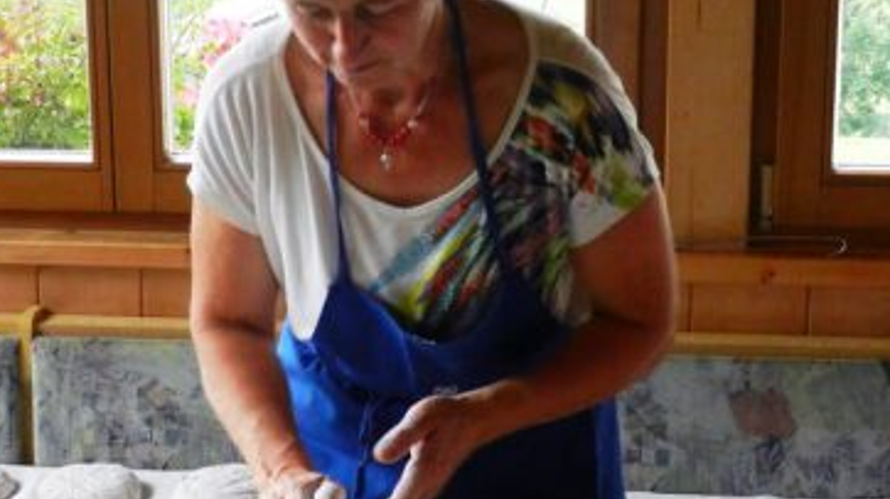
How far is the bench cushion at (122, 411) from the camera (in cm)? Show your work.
Edge pixels: (34, 446), (233, 448)
Real size ≈ 37.0 cm
Apparent size = sqrt((233 - 34)^2 + (448 - 446)^2) = 199 px
Focal length ≈ 1590 px
Distance = focal length * real size / apparent size = 1590 * 37.0 / 199 = 295.6 cm
